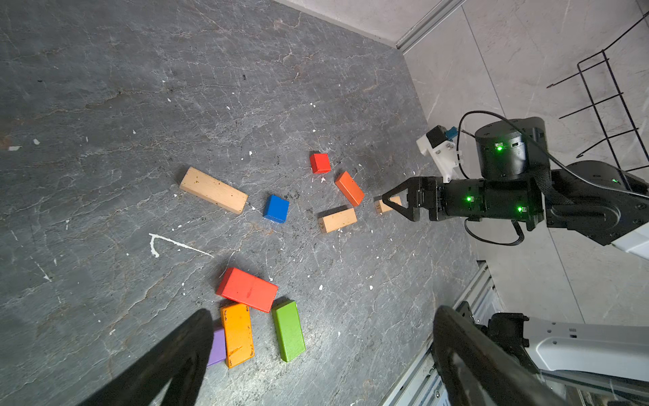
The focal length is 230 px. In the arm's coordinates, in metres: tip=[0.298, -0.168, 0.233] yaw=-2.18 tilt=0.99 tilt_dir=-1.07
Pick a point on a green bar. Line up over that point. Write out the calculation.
Green bar: pixel (285, 312)
Going straight down, the gripper lands at: (213, 303)
Gap right in the picture ~ 0.086 m
Gap up in the picture ~ -0.012 m
Picture right, in the arm's axes = (cos(yaw), sin(yaw)) = (cos(-2.18), sin(-2.18)) = (-0.572, -0.820)
Picture up, in the arm's axes = (-sin(yaw), cos(yaw)) = (0.820, -0.572)
Move = gap right * picture right + gap up * picture up = 0.086 * (-0.572, -0.820) + (-0.012) * (0.820, -0.572) = (-0.059, -0.064) m
New position = tip + move = (0.298, -0.168) + (-0.059, -0.064) = (0.239, -0.232) m
Distance to move = sqrt((-0.059)**2 + (-0.064)**2) = 0.087 m
Lined up to begin with (within 0.02 m)? 0.087 >= 0.02, so no
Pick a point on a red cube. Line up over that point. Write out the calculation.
Red cube: pixel (321, 165)
Going straight down, the gripper lands at: (213, 303)
Gap right in the picture ~ 0.136 m
Gap up in the picture ~ 0.201 m
Picture right, in the arm's axes = (cos(yaw), sin(yaw)) = (cos(-2.18), sin(-2.18)) = (-0.572, -0.820)
Picture up, in the arm's axes = (-sin(yaw), cos(yaw)) = (0.820, -0.572)
Move = gap right * picture right + gap up * picture up = 0.136 * (-0.572, -0.820) + 0.201 * (0.820, -0.572) = (0.087, -0.226) m
New position = tip + move = (0.298, -0.168) + (0.087, -0.226) = (0.385, -0.394) m
Distance to move = sqrt(0.087**2 + (-0.226)**2) = 0.242 m
Lined up to begin with (within 0.02 m)? 0.242 >= 0.02, so no
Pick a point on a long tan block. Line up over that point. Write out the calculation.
Long tan block: pixel (199, 183)
Going straight down, the gripper lands at: (213, 303)
Gap right in the picture ~ -0.040 m
Gap up in the picture ~ 0.124 m
Picture right, in the arm's axes = (cos(yaw), sin(yaw)) = (cos(-2.18), sin(-2.18)) = (-0.572, -0.820)
Picture up, in the arm's axes = (-sin(yaw), cos(yaw)) = (0.820, -0.572)
Move = gap right * picture right + gap up * picture up = -0.040 * (-0.572, -0.820) + 0.124 * (0.820, -0.572) = (0.125, -0.038) m
New position = tip + move = (0.298, -0.168) + (0.125, -0.038) = (0.423, -0.206) m
Distance to move = sqrt(0.125**2 + (-0.038)**2) = 0.131 m
Lined up to begin with (within 0.02 m)? 0.131 >= 0.02, so no
